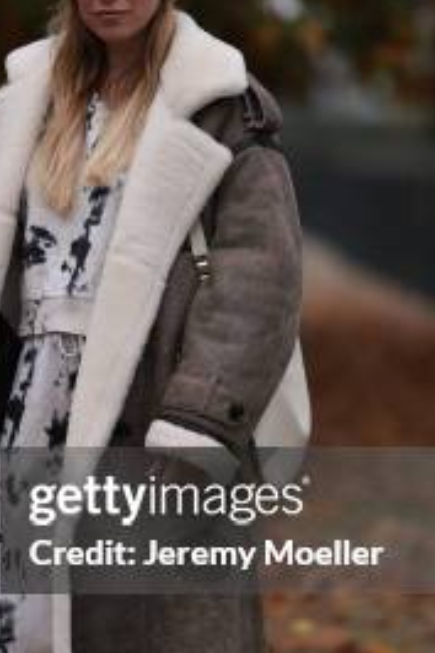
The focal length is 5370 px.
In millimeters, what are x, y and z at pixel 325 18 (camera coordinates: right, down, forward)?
(492, -1403, 24407)

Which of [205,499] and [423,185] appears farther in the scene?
[423,185]

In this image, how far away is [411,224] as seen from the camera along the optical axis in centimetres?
5695

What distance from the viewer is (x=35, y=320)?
9.33 m

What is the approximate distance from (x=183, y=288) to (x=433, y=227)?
145 feet

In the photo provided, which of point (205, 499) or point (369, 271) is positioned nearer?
point (205, 499)

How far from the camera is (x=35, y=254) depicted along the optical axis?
9.35 m

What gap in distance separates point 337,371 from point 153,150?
25340mm

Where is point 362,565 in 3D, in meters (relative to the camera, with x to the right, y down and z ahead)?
(0.50, 0.83, 18.59)

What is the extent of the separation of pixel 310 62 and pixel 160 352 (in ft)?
80.2

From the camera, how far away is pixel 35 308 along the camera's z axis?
9340 millimetres

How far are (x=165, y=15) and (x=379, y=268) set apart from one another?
5296 cm

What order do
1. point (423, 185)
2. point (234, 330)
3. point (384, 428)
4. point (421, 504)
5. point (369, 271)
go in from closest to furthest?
point (234, 330), point (421, 504), point (384, 428), point (423, 185), point (369, 271)

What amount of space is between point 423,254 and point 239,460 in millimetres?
44962

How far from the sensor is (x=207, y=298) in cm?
891

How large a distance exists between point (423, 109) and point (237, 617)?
2635 cm

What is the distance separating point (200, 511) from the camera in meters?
8.99

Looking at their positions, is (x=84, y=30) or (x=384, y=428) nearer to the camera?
(x=84, y=30)

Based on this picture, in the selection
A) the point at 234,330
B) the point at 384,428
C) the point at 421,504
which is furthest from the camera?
the point at 384,428

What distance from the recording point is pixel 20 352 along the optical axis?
949 centimetres

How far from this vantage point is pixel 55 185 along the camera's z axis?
364 inches

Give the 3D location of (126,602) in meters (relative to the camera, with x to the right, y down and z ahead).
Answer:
(-0.15, 0.47, 9.04)

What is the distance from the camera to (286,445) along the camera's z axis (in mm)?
9069
